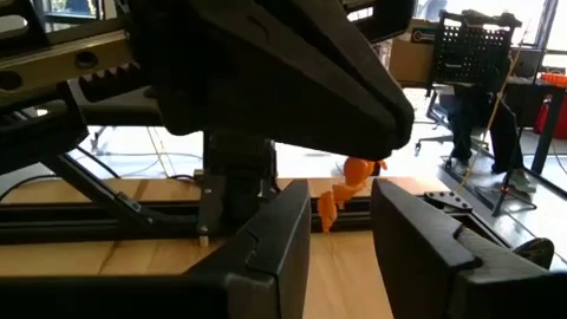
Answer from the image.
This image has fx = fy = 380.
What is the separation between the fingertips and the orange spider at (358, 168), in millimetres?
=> 12 mm
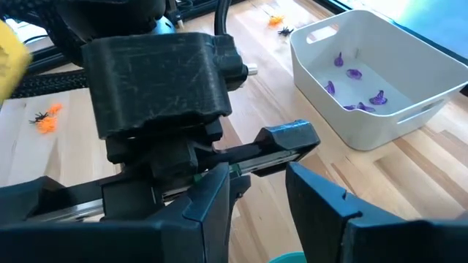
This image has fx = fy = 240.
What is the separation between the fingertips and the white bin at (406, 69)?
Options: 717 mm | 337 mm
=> 337 mm
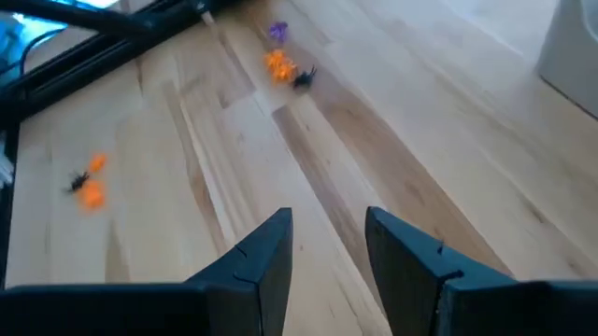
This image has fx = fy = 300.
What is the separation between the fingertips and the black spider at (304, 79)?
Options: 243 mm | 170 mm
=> 243 mm
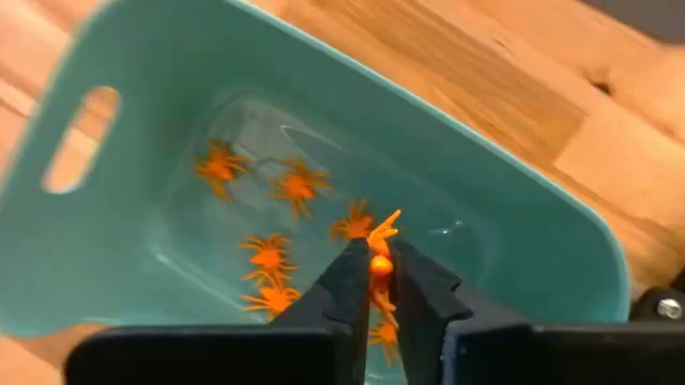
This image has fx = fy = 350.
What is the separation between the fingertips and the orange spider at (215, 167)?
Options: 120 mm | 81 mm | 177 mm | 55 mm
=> 120 mm
